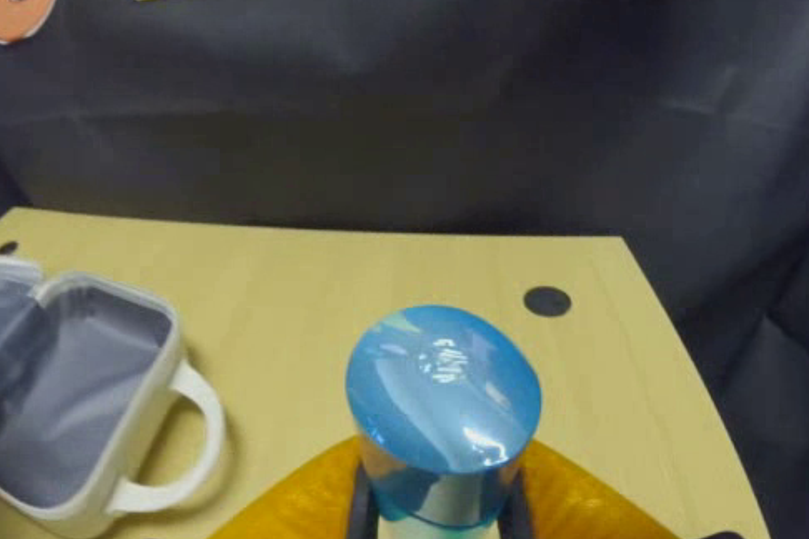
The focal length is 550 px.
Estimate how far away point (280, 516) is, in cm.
9.9
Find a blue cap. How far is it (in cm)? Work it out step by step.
Position in the image: (443, 393)
Edge pixels: (353, 415), (538, 415)
Apparent span = 538 - 353 = 185 px
Real span: about 3.2 cm
Distance from the camera = focal length * real span / apparent span = 550 * 3.2 / 185 = 9.5 cm
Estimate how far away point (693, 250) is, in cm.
82.7
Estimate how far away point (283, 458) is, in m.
0.424
